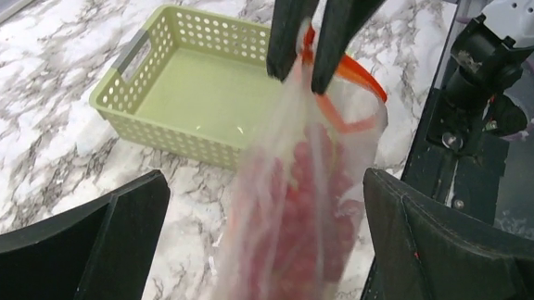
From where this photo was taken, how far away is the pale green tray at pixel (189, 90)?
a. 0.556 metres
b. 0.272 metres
a.
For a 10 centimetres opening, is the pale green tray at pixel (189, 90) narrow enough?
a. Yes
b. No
b.
